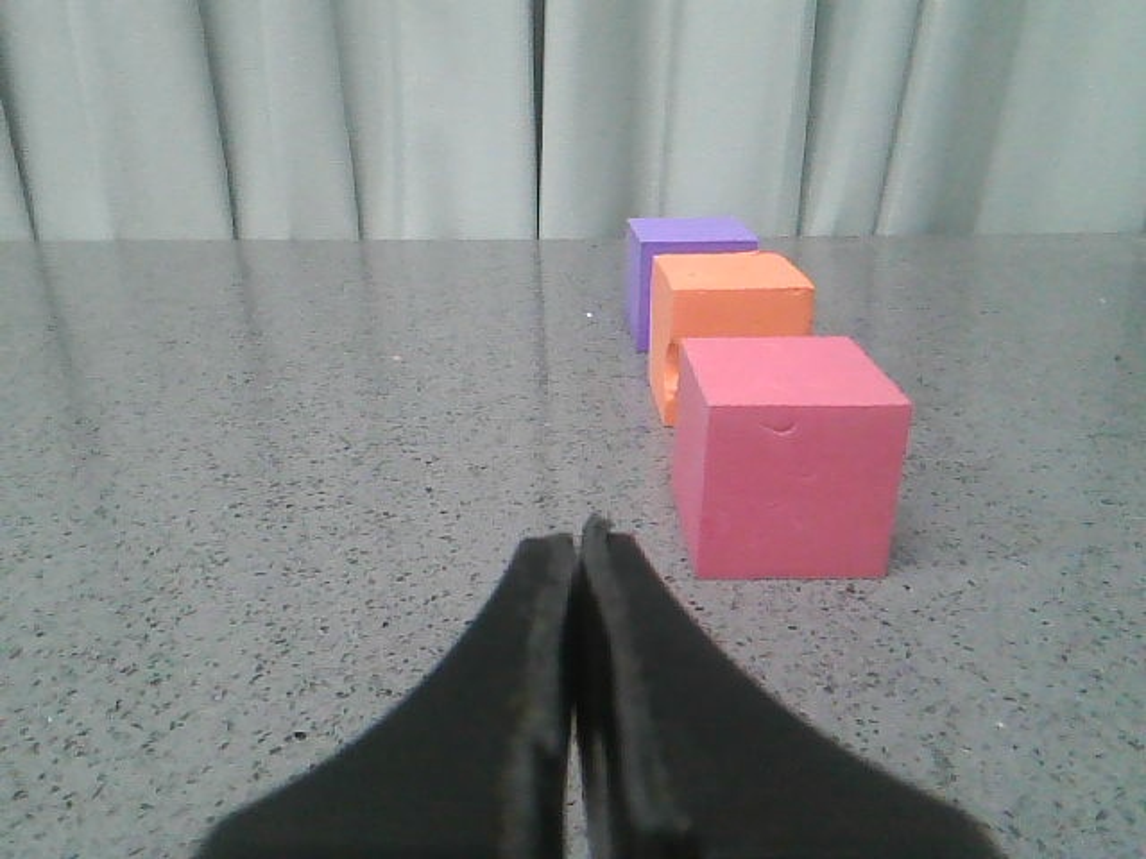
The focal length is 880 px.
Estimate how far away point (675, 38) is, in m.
0.66
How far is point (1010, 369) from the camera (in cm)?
44.0
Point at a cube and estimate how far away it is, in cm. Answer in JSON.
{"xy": [794, 425], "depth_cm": 25.4}
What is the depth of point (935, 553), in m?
0.29
